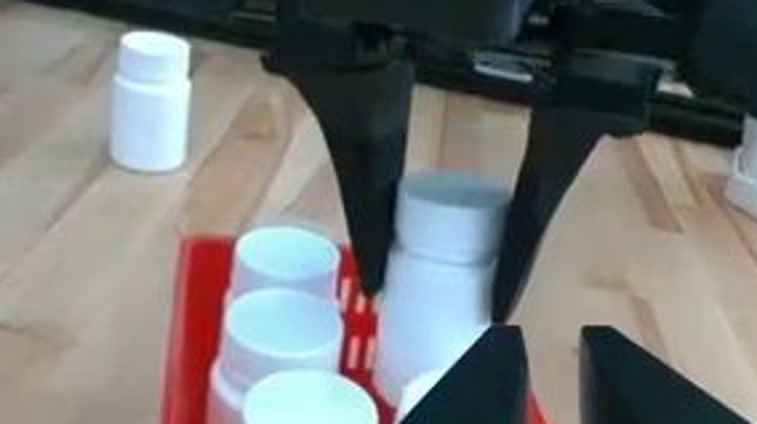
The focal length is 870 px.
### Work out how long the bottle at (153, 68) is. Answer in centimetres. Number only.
8

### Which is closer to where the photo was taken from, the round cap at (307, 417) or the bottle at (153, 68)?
round cap

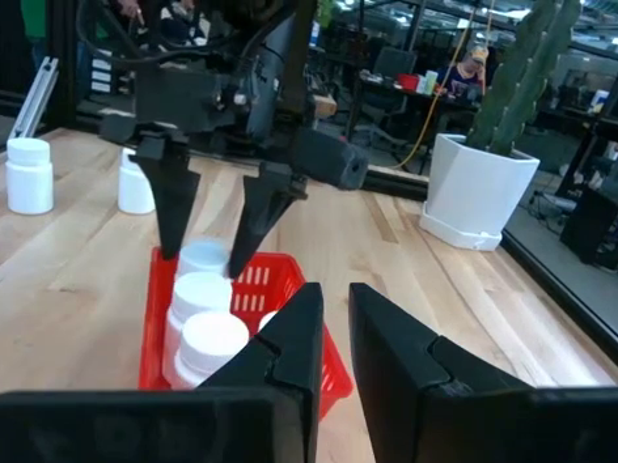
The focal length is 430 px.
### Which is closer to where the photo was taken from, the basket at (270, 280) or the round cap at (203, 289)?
round cap

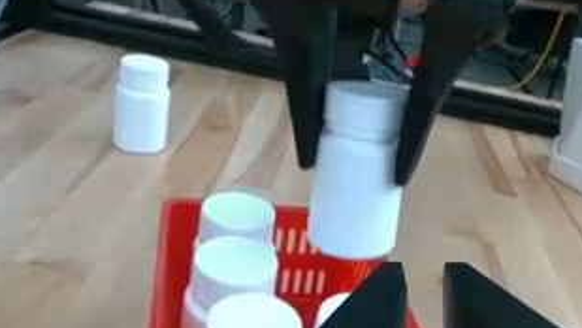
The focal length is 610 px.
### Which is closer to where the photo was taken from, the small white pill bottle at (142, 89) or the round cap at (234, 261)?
round cap

